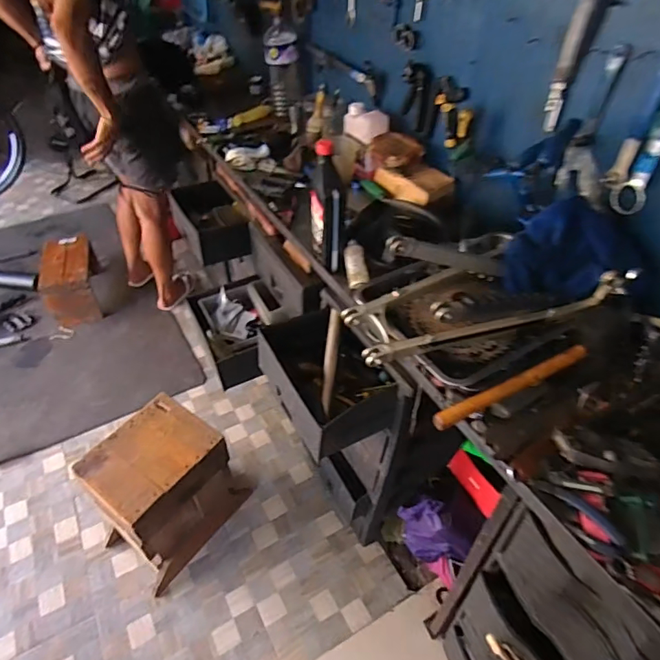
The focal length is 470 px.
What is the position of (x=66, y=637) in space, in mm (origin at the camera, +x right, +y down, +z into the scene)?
(-705, 821, 1267)

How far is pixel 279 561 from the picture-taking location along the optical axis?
4.630 ft

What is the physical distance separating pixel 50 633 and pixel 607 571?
139.2cm

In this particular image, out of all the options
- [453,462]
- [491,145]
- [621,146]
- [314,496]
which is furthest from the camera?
[314,496]

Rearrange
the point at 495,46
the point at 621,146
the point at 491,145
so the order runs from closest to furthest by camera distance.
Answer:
the point at 621,146
the point at 495,46
the point at 491,145

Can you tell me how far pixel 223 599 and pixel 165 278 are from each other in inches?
51.00

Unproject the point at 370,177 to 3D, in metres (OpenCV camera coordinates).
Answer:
(0.110, -0.416, 1.293)

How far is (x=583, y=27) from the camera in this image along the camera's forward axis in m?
0.529

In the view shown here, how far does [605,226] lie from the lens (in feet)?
2.556

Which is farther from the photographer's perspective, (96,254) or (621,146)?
(96,254)

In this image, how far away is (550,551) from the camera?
68.1 cm

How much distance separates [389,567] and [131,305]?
62.99 inches

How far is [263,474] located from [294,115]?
1.202 m

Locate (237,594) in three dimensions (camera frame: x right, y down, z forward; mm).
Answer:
(-262, 747, 1339)

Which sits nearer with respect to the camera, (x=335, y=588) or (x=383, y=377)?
(x=383, y=377)

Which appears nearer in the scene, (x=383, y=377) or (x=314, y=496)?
(x=383, y=377)

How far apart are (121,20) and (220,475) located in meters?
1.349

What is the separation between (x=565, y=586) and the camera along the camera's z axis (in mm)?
692

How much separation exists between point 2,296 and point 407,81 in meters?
2.012

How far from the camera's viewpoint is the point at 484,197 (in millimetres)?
1097

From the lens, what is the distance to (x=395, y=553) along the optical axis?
1446 mm

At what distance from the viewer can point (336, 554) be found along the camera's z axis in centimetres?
142.1

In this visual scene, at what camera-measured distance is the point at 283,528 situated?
1.474 metres
